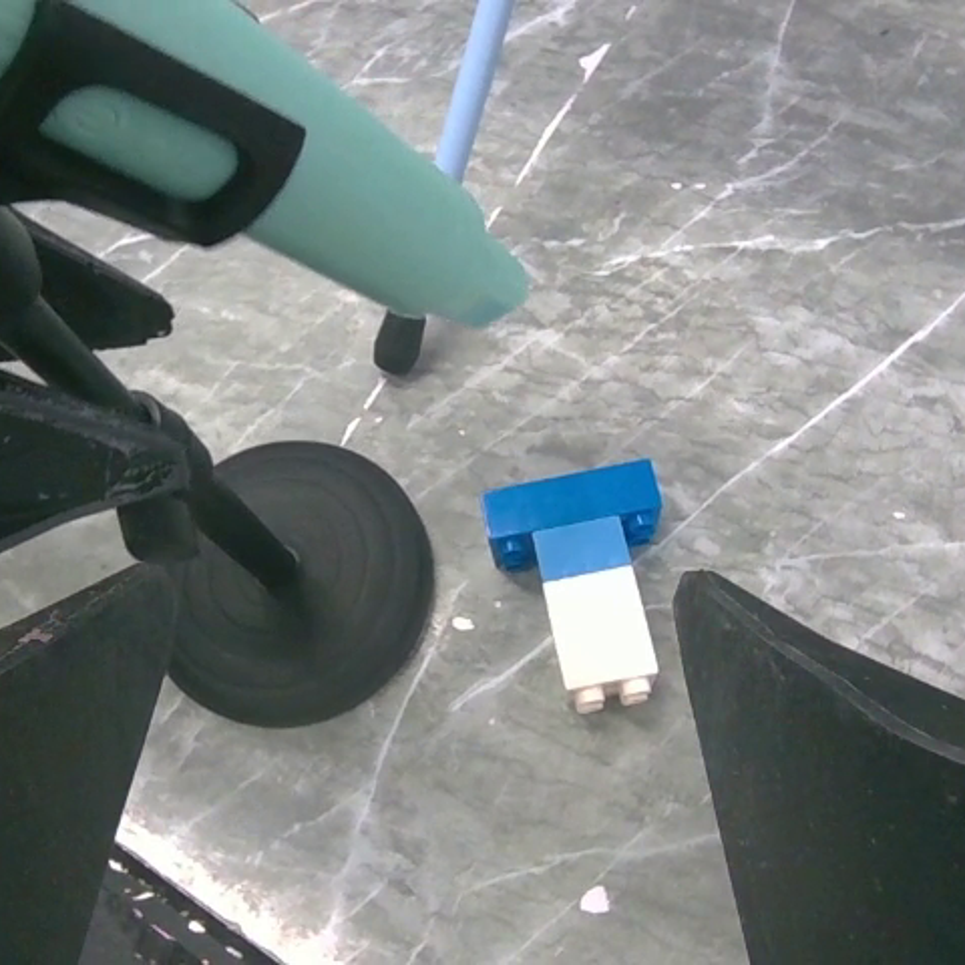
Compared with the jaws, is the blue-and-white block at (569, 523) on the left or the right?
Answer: right
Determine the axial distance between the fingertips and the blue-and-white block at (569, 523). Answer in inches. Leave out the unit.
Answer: 4.3
